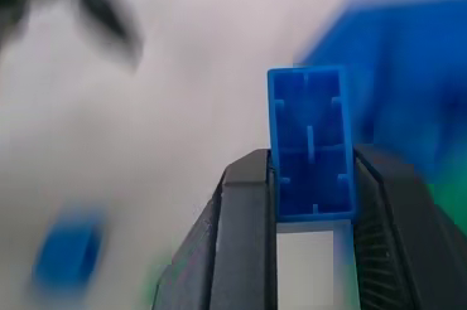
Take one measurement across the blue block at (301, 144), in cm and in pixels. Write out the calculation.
Actual size: about 1.5 cm
Edge pixels: (272, 146), (351, 141)
Size in pixels = sqrt((351 - 272)^2 + (146 - 141)^2) = 79 px
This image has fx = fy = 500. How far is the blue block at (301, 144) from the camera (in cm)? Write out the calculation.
Distance = focal length * actual size / size in pixels = 500 * 1.5 / 79 = 9.5 cm
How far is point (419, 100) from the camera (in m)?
0.29
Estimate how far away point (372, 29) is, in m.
0.26
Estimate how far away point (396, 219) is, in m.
0.07
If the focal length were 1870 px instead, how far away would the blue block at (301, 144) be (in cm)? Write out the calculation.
Distance = focal length * actual size / size in pixels = 1870 * 1.5 / 79 = 35.5 cm
